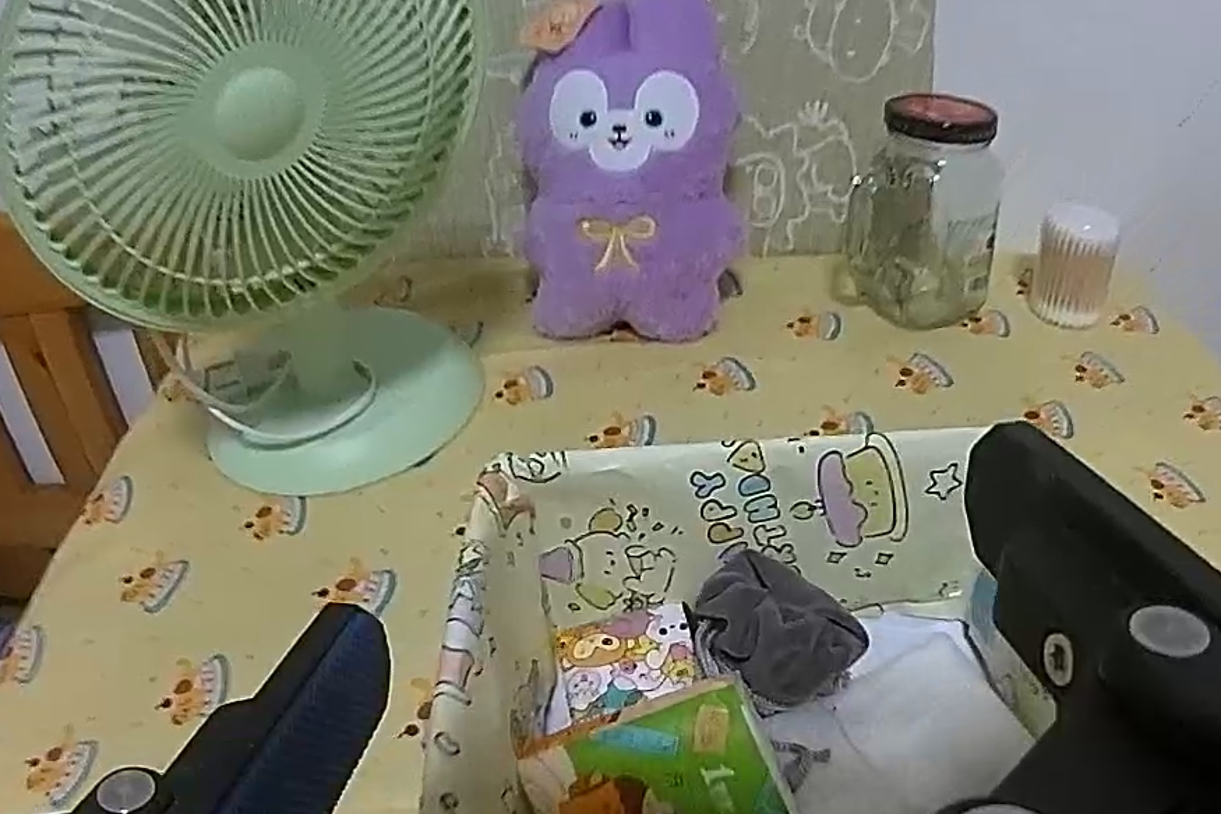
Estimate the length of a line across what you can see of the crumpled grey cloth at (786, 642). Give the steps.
Actual size ≈ 5.7 cm
Endpoints: (710, 574), (835, 687)
Size in pixels = √((835 - 710)² + (687 - 574)²) = 169 px
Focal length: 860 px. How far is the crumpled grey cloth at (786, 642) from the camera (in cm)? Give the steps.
Depth = focal length · actual size / size in pixels = 860 · 5.7 / 169 = 29.0 cm
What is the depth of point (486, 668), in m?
0.227
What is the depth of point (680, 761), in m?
0.228
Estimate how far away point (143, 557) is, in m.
0.364
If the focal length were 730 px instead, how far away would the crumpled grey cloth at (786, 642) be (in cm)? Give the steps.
Depth = focal length · actual size / size in pixels = 730 · 5.7 / 169 = 24.6 cm
